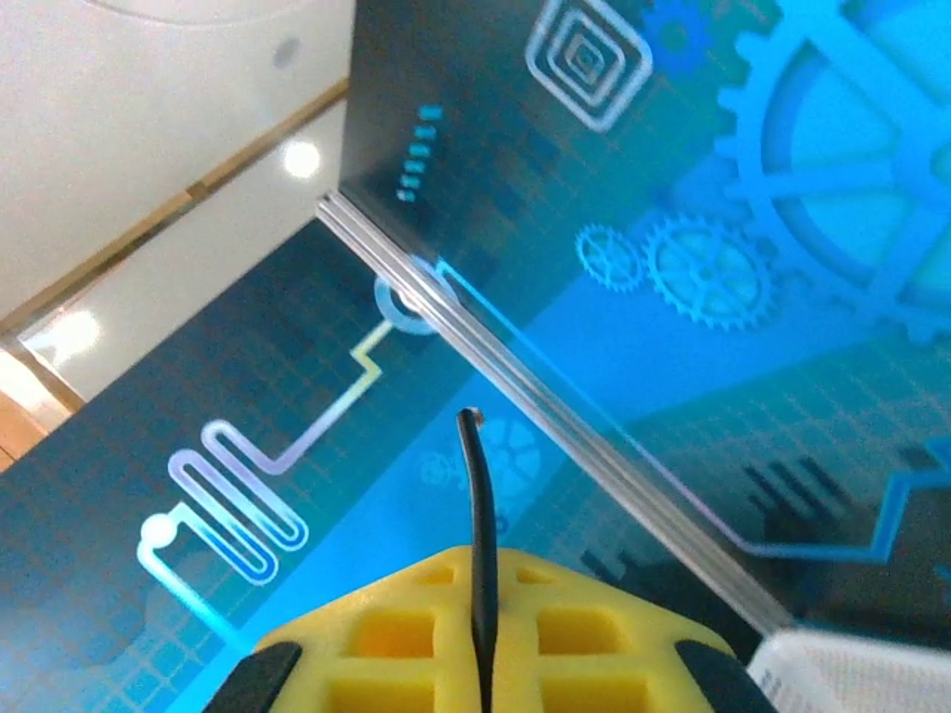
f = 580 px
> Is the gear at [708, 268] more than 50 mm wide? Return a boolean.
true
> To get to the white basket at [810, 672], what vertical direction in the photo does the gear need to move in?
down
